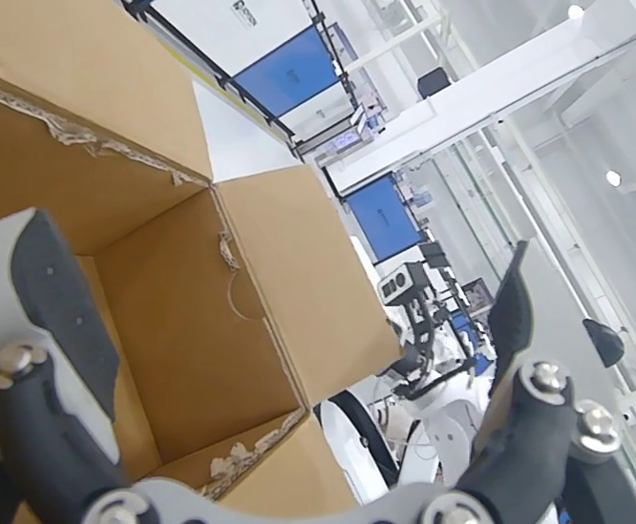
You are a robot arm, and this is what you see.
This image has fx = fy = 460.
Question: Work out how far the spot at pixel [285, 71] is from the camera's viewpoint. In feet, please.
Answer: Roughly 14 feet.

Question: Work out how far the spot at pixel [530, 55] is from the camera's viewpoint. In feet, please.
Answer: Roughly 16 feet.

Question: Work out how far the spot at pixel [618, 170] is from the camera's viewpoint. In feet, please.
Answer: Roughly 20 feet.

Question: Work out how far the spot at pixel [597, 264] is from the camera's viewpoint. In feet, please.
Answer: Roughly 21 feet.

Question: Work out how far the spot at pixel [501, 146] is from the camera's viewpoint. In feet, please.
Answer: Roughly 22 feet.

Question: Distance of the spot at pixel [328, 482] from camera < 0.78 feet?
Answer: no

